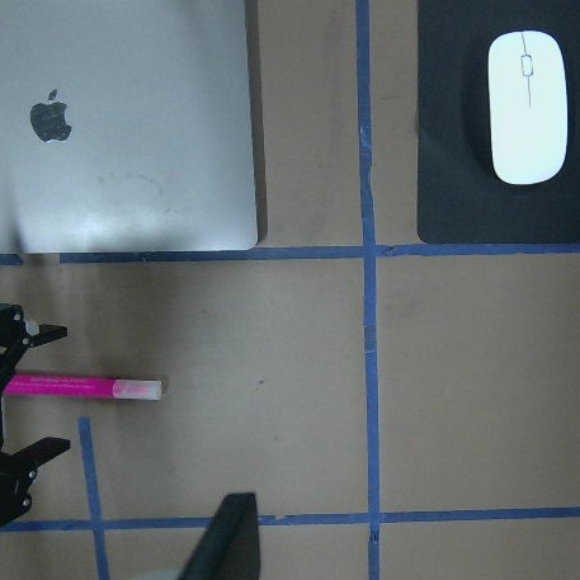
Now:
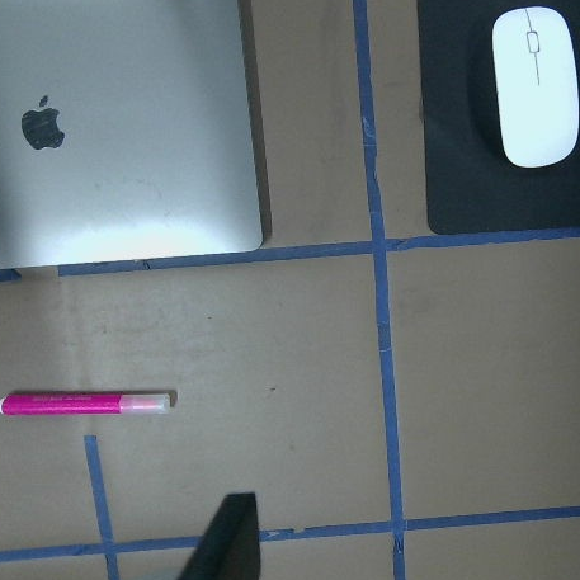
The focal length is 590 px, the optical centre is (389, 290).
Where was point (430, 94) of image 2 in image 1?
[426, 109]
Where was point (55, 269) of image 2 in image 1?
[57, 256]
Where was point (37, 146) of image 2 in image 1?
[44, 138]
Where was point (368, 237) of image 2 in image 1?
[359, 243]
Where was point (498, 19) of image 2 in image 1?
[494, 41]
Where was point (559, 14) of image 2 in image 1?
[553, 39]
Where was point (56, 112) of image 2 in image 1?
[64, 106]
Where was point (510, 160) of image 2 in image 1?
[499, 176]
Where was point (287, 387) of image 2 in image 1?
[274, 381]
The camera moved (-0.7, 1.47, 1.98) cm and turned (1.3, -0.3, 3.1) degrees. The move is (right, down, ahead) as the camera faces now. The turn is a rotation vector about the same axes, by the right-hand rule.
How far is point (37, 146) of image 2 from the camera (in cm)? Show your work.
In image 1: (44, 138)
Lens distortion: small
Corrected for the turn = (44, 138) rotated by (-1.3, 0.3, -3.1) degrees = (43, 171)
Shift in y = 171 - 146 = 25 px
Pixels from centre = 171 - 290 = -119 px
Depth = (focal length · move down - pixels from centre · move ahead) / shift = (590 · 1.47 - (-119) · 1.98) / 25 = (867.3 - (-235.62)) / 25 = 1102.92 / 25 = 44.1 cm
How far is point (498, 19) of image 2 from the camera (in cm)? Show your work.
In image 1: (494, 41)
Lens distortion: small
Corrected for the turn = (494, 41) rotated by (-1.3, 0.3, -3.1) degrees = (483, 51)
Shift in y = 51 - 19 = 32 px
Pixels from centre = 51 - 290 = -239 px
Depth = (focal length · move down - pixels from centre · move ahead) / shift = (590 · 1.47 - (-239) · 1.98) / 32 = (867.3 - (-473.22)) / 32 = 1340.52 / 32 = 41.9 cm
